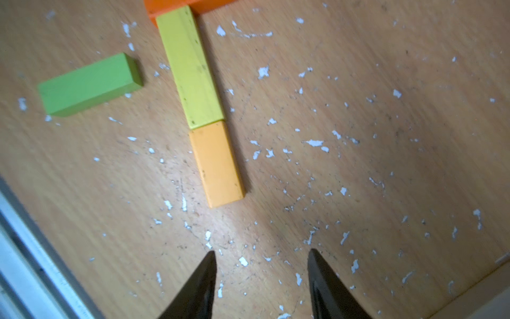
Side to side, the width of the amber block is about 3.0cm.
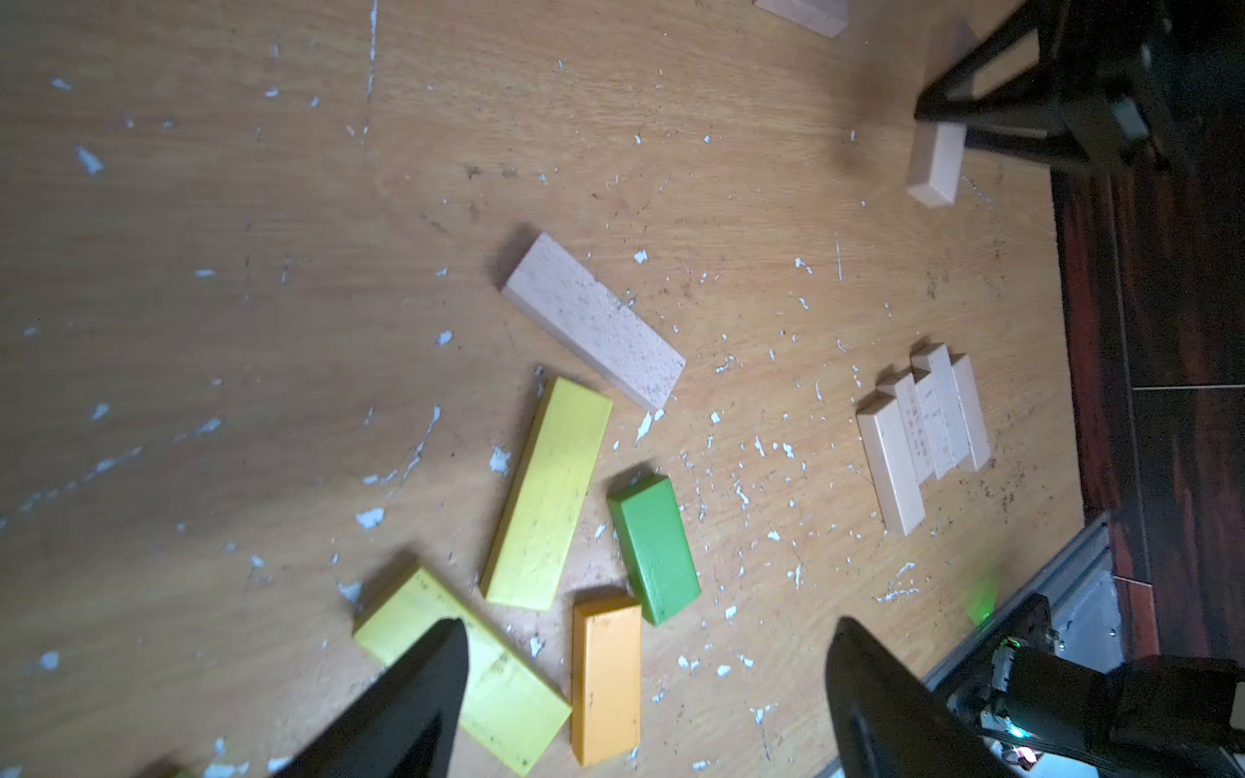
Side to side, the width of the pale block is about 3.2cm.
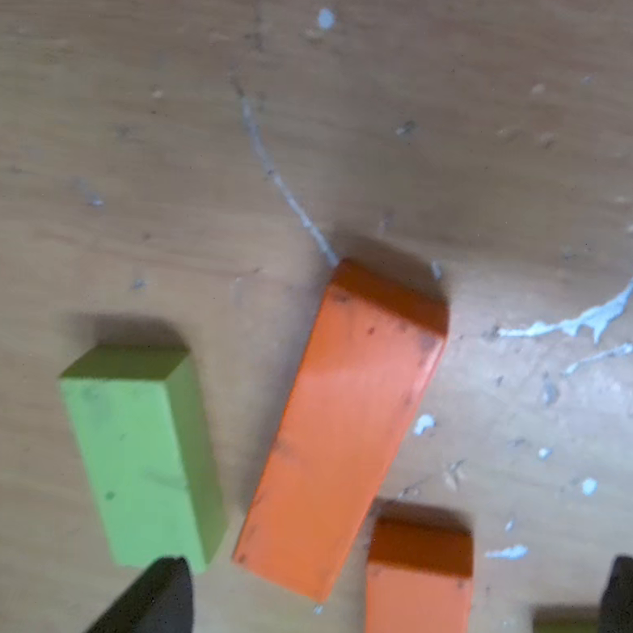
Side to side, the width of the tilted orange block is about 2.9cm.
